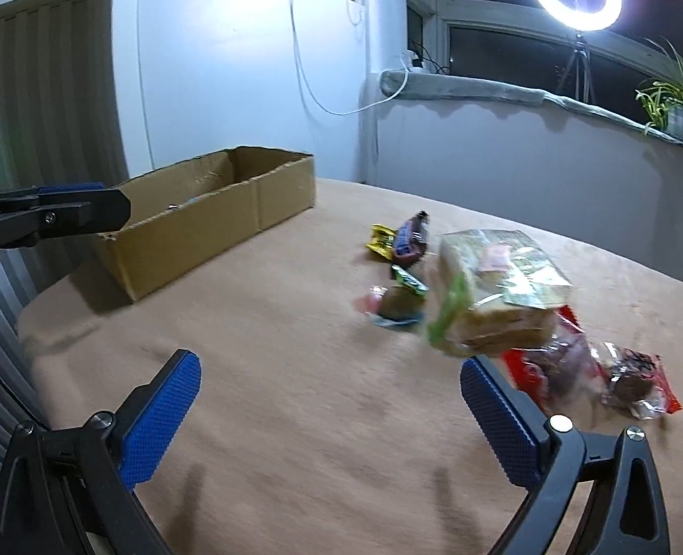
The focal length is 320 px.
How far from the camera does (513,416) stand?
0.07 meters

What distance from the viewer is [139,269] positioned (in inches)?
8.43

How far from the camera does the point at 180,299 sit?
227 mm

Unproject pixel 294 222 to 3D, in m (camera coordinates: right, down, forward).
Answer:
(-0.051, -0.060, 0.342)

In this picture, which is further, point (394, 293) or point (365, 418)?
point (394, 293)

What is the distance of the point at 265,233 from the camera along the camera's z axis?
31.9cm

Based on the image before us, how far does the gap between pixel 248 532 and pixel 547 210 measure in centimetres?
82.8

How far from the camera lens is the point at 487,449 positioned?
0.423 feet

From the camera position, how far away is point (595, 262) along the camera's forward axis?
275mm

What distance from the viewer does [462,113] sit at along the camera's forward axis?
656 millimetres

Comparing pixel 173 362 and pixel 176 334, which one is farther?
pixel 176 334

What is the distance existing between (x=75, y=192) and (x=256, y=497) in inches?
6.02

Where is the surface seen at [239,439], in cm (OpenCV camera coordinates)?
(-4.9, 8.1, 13.6)

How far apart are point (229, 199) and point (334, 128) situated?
504mm

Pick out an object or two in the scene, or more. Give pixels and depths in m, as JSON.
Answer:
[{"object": "sandwich pack", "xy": [501, 285], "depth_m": 0.189}, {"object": "red wrappers", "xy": [583, 372], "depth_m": 0.129}]

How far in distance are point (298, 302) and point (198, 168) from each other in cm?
28.9

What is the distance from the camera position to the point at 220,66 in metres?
0.37

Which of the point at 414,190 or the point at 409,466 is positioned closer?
the point at 409,466
